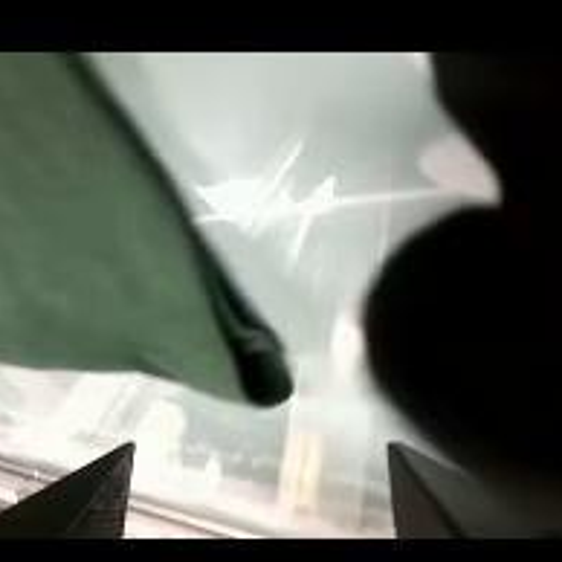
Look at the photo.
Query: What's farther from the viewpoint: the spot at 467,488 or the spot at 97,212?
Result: the spot at 97,212
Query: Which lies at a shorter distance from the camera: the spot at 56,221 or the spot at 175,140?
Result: the spot at 175,140
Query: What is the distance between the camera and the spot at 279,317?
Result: 21.4 cm
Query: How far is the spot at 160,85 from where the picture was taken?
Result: 16.0 cm
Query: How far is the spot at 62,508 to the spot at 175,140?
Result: 9.3 cm
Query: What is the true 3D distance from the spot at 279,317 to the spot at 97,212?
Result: 6.7 cm
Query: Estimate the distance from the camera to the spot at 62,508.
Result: 14.0 cm
